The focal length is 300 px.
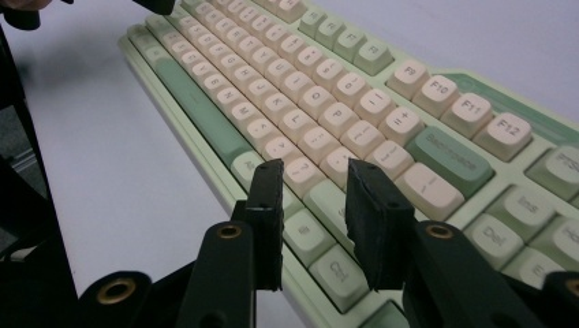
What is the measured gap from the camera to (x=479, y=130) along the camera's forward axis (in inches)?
5.74

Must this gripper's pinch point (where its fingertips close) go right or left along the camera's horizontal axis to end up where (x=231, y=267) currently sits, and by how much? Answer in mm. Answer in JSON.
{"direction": "left", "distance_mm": 20}

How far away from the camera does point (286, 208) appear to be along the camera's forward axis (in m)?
0.142

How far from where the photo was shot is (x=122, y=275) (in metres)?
0.061

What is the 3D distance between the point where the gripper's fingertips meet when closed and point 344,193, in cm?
3.8

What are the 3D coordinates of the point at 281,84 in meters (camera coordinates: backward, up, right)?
(-0.190, 0.051, -0.004)

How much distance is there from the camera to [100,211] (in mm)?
193

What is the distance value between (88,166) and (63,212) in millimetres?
37

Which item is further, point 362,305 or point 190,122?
point 190,122

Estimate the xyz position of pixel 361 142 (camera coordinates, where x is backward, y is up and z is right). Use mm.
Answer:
(-153, 11, 37)

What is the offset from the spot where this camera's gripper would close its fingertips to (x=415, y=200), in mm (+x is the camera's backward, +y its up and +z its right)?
(-22, -10, 49)

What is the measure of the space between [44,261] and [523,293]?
0.368 meters

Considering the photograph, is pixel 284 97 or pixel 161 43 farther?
pixel 161 43

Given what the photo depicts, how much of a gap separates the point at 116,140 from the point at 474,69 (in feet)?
0.881

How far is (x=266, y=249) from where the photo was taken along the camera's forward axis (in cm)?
7.5

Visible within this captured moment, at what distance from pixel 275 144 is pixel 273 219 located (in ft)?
0.303

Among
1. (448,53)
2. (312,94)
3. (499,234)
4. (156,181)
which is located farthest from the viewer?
(448,53)

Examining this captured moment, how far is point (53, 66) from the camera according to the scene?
0.301 meters

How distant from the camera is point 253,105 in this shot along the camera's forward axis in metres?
0.184

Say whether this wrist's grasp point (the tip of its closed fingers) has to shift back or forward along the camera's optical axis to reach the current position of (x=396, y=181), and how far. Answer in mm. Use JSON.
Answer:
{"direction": "forward", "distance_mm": 29}

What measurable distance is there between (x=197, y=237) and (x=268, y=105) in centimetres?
8.8

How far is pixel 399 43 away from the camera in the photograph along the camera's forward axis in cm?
23.6

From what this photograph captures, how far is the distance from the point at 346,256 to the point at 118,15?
0.373 meters

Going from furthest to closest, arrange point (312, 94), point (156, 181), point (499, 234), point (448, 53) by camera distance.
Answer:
point (448, 53) > point (156, 181) > point (312, 94) > point (499, 234)

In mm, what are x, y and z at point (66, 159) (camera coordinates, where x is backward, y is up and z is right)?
(-225, 3, -170)

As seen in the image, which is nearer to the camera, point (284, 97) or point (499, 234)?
point (499, 234)

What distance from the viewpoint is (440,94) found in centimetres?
15.3
